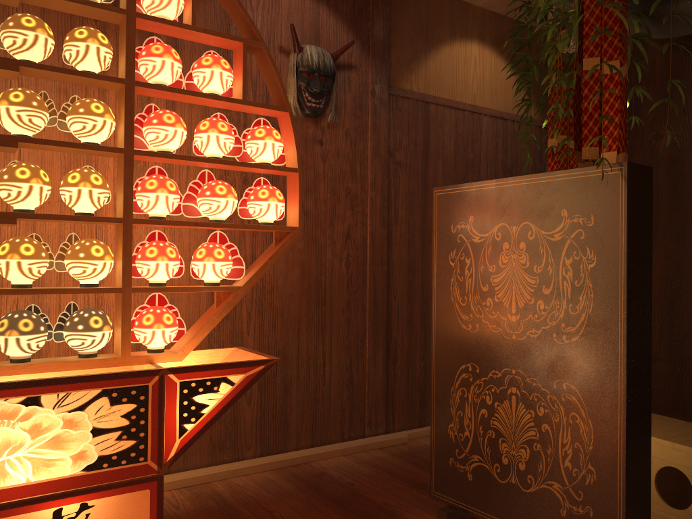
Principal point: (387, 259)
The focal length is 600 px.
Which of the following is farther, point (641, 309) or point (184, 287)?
point (184, 287)

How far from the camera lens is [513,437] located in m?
2.00

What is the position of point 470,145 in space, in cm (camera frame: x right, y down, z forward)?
(50, -69, 361)

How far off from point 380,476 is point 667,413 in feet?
7.30

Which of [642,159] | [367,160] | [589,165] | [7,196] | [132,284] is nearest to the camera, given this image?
[7,196]

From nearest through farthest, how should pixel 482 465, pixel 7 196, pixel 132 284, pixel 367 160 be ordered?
pixel 7 196 < pixel 482 465 < pixel 132 284 < pixel 367 160

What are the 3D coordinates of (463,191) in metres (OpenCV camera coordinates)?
(0.28, -0.25, 2.20)

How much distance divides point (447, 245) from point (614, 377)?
2.58 feet

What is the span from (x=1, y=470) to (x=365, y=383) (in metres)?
1.82

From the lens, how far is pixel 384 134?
322cm

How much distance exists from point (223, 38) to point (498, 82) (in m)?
2.11

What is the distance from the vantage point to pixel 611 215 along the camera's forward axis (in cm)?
174

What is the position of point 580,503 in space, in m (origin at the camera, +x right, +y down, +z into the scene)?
(0.58, 0.74, 1.81)

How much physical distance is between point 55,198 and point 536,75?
7.55 ft

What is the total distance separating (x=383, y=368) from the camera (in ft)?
10.6

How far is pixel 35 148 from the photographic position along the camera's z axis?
5.95 ft

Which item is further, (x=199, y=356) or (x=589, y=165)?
(x=199, y=356)

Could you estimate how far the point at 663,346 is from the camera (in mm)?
3939

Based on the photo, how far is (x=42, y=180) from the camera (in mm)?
1757

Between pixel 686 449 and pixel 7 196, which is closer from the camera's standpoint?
pixel 7 196

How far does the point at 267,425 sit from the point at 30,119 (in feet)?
5.55

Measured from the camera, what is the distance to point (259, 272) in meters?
2.15

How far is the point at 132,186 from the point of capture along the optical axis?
1.90 metres
